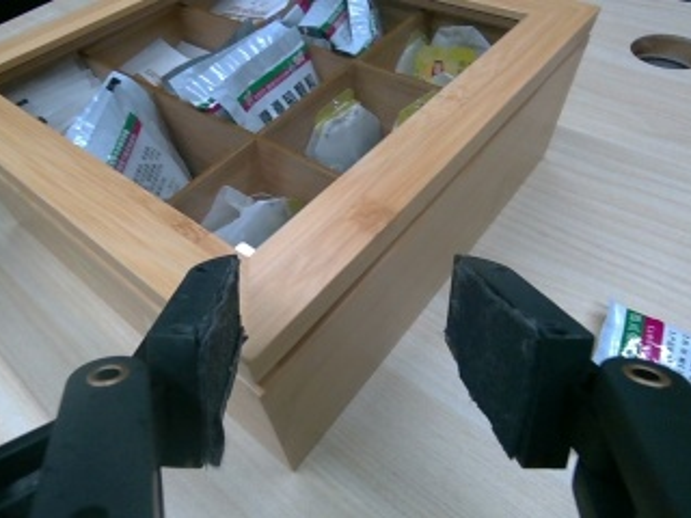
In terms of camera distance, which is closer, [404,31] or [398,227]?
[398,227]

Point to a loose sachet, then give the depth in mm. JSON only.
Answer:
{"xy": [689, 361], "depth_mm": 198}

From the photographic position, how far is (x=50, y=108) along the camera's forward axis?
0.233 meters

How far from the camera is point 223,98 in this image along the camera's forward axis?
0.198 meters

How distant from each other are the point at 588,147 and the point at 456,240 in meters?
0.137

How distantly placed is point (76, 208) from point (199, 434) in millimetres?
108

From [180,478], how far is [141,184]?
0.122 m

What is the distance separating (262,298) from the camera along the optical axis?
121 mm

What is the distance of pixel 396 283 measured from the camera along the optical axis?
173 mm

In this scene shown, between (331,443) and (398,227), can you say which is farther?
(331,443)

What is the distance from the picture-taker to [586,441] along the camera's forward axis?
2.83 inches

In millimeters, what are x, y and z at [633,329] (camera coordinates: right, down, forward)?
(120, 30, 208)

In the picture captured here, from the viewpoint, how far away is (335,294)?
0.129 metres

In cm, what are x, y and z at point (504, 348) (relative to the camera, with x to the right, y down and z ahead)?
(2.6, 1.5, 8.0)

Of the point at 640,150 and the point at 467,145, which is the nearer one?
the point at 467,145

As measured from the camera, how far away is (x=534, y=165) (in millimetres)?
279

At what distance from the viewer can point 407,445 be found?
18.7cm

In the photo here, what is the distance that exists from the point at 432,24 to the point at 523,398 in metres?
0.237
